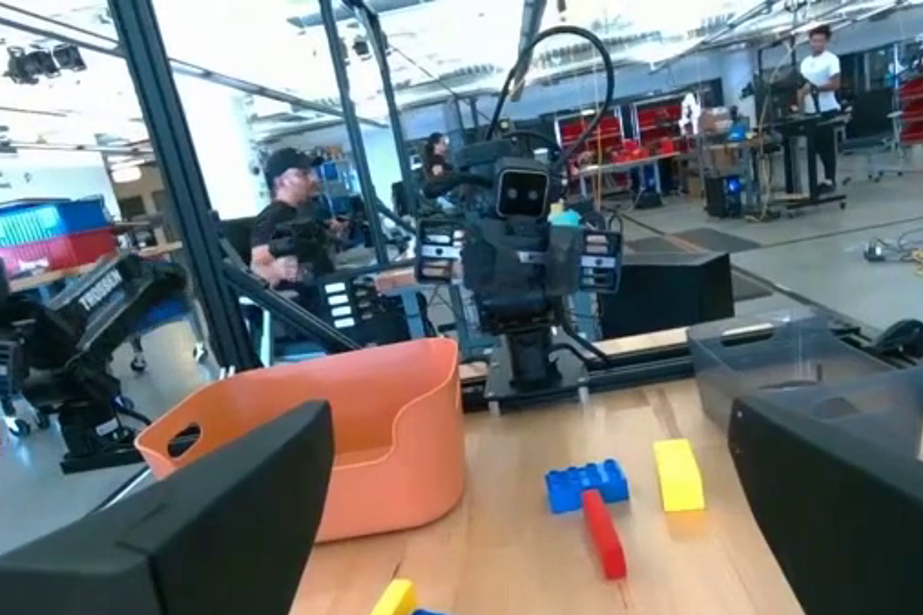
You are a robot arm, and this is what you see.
If the red block seen at (601, 526) were slid right in the camera's view with the gripper held still, would the two get closer?
=> no
Is it false that the red block seen at (601, 526) sits left of the photo's centre?
=> yes
If you had to point to where the yellow block seen at (681, 484) is, would you point right or left of centre?
=> right
If the yellow block seen at (681, 484) were dragged vertically to the bottom of the photo, would the bottom-left quarter contain it?
=> no
